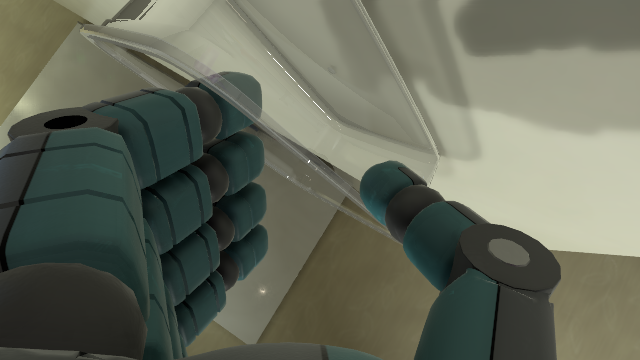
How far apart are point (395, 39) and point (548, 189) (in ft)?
0.540

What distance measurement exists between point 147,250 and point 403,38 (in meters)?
0.162

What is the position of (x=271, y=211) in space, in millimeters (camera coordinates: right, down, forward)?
(-317, 206, 2169)

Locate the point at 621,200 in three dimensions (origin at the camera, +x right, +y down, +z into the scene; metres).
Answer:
(0.186, 0.013, 0.205)

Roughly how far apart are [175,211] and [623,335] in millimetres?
2709

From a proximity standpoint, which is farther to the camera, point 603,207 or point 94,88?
point 94,88

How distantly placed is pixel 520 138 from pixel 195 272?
19.9 cm

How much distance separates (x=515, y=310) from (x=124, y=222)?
98mm

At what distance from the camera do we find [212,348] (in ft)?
6.824

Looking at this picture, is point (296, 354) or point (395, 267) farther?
point (395, 267)

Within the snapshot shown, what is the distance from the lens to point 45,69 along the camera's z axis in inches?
96.99

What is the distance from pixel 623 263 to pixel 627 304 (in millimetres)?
235

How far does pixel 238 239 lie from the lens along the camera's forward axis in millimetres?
165

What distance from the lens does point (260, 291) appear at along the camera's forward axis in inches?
82.39

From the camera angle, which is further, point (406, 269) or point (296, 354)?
point (406, 269)

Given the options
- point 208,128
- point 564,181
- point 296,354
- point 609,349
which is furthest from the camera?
point 609,349

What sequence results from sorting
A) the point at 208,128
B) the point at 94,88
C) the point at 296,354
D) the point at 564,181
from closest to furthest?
the point at 296,354, the point at 208,128, the point at 564,181, the point at 94,88

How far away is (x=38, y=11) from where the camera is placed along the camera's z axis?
2.576m

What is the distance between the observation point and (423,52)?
183 millimetres

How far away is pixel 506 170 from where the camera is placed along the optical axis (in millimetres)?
257

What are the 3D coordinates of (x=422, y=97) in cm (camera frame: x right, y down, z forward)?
(7.0, -5.7, 22.8)

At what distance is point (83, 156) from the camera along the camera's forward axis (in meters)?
0.071

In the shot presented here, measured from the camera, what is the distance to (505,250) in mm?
112
